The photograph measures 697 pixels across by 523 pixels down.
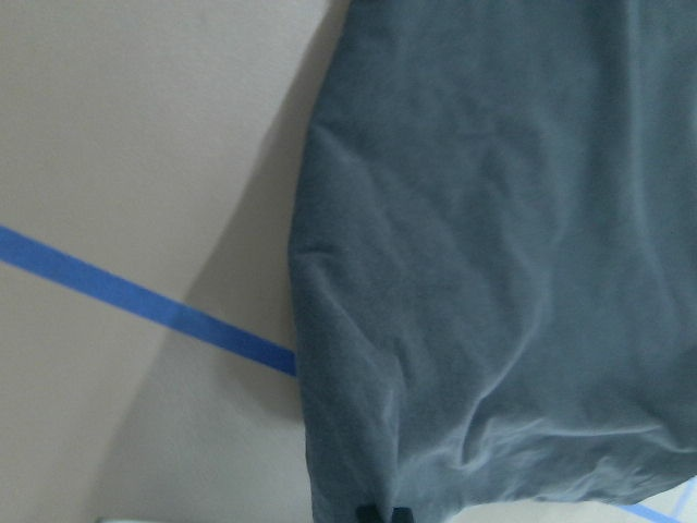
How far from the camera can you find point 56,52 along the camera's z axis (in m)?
0.145

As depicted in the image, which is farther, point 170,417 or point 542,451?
point 542,451

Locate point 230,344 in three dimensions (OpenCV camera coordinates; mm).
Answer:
(-46, 31, 196)

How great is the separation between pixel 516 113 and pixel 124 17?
0.161 metres

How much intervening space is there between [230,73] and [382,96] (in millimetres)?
58

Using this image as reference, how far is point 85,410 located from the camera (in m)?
0.175

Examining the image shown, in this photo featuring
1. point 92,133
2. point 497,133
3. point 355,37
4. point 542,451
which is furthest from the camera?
point 542,451

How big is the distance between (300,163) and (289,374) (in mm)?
87

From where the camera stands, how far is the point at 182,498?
203 millimetres

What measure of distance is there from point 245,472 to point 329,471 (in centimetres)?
7.7

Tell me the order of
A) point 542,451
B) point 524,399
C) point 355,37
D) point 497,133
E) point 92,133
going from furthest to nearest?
point 542,451 → point 524,399 → point 497,133 → point 355,37 → point 92,133

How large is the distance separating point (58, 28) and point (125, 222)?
0.059 meters

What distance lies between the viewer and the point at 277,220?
0.629 ft

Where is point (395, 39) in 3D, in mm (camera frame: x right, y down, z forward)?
(18, -84, 190)

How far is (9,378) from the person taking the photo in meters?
0.161

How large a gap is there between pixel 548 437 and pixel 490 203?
0.144 metres

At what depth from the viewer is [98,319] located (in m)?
0.170

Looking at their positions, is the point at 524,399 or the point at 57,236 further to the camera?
the point at 524,399

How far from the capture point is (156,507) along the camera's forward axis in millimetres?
198

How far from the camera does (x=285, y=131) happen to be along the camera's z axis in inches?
7.27

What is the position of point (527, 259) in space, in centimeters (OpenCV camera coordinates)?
(8.4, -0.2, 24.0)

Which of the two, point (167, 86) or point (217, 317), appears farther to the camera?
point (217, 317)

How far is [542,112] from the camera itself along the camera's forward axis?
0.234 m
